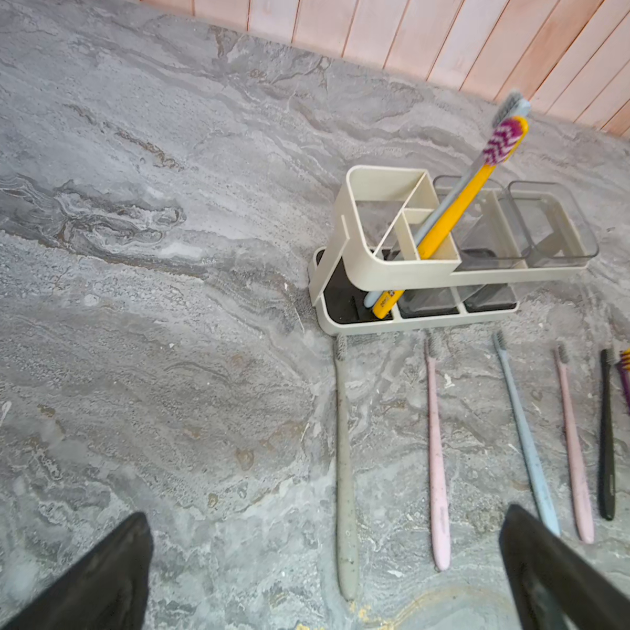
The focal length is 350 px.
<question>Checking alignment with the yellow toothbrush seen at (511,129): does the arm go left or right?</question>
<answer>Right.</answer>
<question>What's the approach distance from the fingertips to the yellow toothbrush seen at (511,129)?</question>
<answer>145 millimeters.</answer>
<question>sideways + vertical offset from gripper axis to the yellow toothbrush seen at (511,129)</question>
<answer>Right 98 millimeters, up 89 millimeters.</answer>
